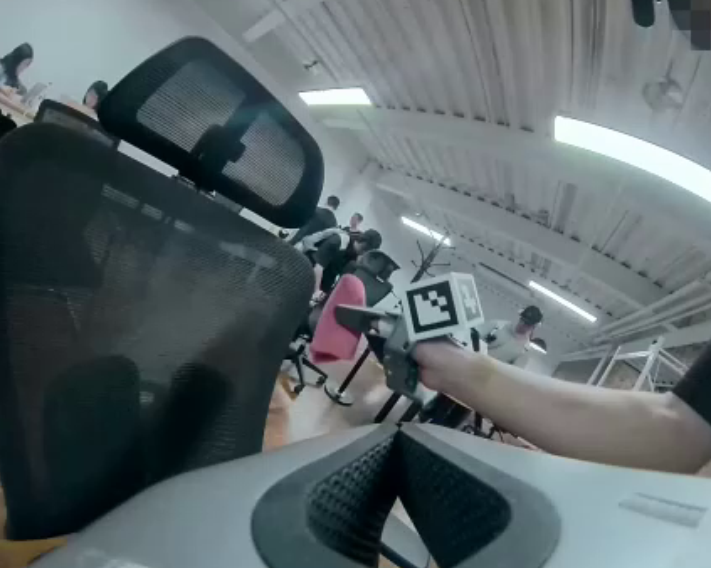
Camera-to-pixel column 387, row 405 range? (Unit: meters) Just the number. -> 1.96
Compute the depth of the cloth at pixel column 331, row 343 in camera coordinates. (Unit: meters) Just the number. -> 0.36
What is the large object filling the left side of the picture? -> A black office chair
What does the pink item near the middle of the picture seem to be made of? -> It seems to be made of soft fabric.
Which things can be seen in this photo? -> The photo shows office chairs, several people, an outstretched arm, a pink item held in a gripper, a cube with a black-and-white marker, and ceiling lights.
